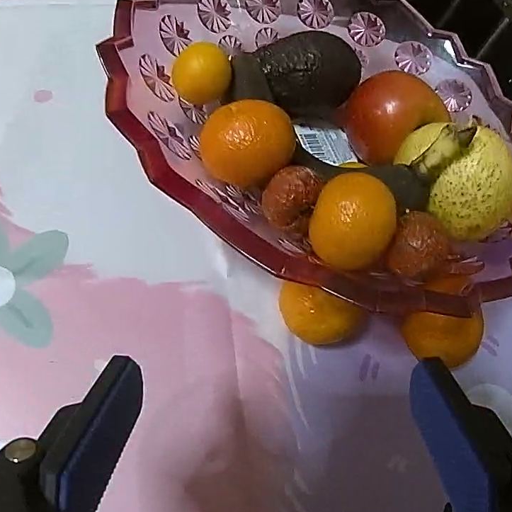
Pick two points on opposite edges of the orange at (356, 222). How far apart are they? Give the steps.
True span ~ 3.3 cm
Edge pixels: (316, 202), (390, 239)
Span in the image = sqrt((390 - 316)**2 + (239 - 202)**2) = 83 px
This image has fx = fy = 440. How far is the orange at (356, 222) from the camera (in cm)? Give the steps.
Distance = focal length * true span / span in the image = 440 * 3.3 / 83 = 17.5 cm
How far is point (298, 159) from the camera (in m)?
0.215
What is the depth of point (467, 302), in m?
0.163
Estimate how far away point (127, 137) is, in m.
0.157
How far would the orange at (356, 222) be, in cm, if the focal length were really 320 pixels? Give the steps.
Distance = focal length * true span / span in the image = 320 * 3.3 / 83 = 12.7 cm
